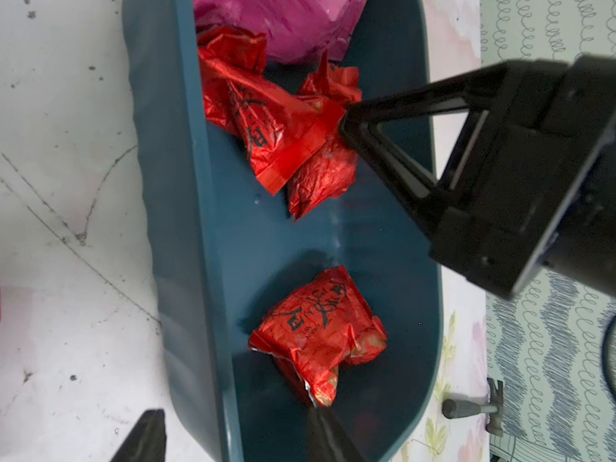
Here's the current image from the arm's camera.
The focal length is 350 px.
**Question:** distance from camera to the point at (38, 432)?
**Answer:** 11.4 cm

**Question:** Which is the closer of the two, the point at (253, 9) or the point at (217, 451)?
**Answer:** the point at (217, 451)

**Question:** which is nearer, the point at (353, 80) or the point at (571, 383)
**Answer:** the point at (353, 80)

**Question:** Estimate the distance that separates the point at (217, 451) and the point at (571, 383).
**Answer:** 57.3 cm

**Question:** please estimate depth for the point at (447, 443)
**Answer:** 42.0 cm

**Question:** How much distance separates the camera from the point at (99, 27)?
**Answer:** 13.1 cm

